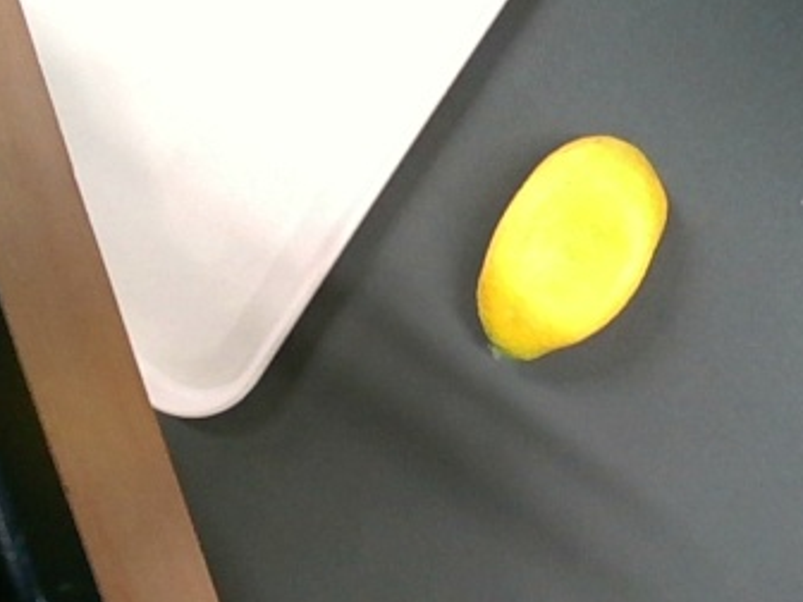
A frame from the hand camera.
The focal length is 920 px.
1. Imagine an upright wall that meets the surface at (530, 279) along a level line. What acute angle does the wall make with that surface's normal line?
7°.
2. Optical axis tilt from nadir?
13°.
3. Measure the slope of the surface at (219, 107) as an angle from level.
0°.
